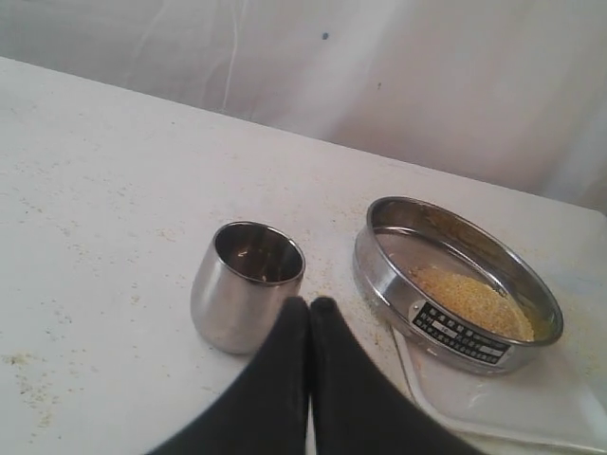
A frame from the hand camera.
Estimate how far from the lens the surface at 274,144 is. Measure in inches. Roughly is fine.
roughly 27 inches
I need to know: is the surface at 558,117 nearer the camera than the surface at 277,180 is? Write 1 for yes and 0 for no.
0
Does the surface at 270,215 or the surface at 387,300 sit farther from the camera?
the surface at 270,215
